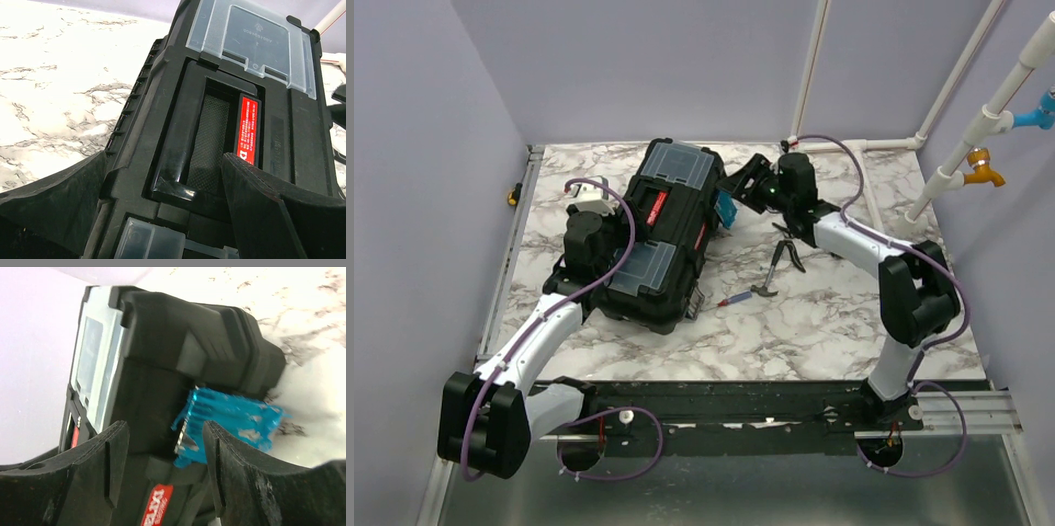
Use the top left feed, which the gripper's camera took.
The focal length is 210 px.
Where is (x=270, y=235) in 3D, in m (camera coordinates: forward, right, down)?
(0.077, 0.035, 0.038)

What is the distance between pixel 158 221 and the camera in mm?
129

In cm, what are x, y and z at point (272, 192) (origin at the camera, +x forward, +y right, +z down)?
(7.9, 3.7, 2.3)

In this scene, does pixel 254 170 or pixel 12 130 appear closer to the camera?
pixel 254 170

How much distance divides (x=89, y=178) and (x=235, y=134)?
0.115m

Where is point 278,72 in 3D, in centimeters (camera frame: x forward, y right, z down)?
(21.3, 10.5, -6.0)

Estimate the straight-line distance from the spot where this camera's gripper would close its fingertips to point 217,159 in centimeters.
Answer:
4.5

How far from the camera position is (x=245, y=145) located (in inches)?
6.75

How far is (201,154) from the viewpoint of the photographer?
0.547 ft

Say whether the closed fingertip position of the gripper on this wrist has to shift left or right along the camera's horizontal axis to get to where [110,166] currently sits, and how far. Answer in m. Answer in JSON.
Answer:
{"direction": "left", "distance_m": 0.041}

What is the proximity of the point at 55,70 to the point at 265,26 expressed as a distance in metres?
0.347

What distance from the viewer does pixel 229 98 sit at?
7.84 inches

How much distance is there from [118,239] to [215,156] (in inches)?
3.65

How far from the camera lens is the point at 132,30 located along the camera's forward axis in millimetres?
472

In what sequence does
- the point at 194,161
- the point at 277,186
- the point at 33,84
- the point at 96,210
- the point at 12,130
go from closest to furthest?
1. the point at 277,186
2. the point at 96,210
3. the point at 194,161
4. the point at 12,130
5. the point at 33,84

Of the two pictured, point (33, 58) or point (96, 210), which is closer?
point (96, 210)

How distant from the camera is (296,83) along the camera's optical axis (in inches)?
8.34

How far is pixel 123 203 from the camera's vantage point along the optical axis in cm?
12.8

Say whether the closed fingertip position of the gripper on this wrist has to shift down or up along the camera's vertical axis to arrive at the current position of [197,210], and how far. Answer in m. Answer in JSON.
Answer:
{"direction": "down", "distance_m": 0.032}

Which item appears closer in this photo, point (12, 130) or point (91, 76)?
point (12, 130)

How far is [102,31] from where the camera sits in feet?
1.468

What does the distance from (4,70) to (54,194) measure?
1.257ft

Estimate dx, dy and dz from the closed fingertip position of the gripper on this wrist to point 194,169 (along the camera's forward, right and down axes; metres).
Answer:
(0.010, 0.022, 0.009)

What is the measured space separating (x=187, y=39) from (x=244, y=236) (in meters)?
0.173

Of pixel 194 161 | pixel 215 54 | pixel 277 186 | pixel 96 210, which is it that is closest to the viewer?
pixel 277 186

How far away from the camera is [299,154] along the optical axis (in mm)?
176

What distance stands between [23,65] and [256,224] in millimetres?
436
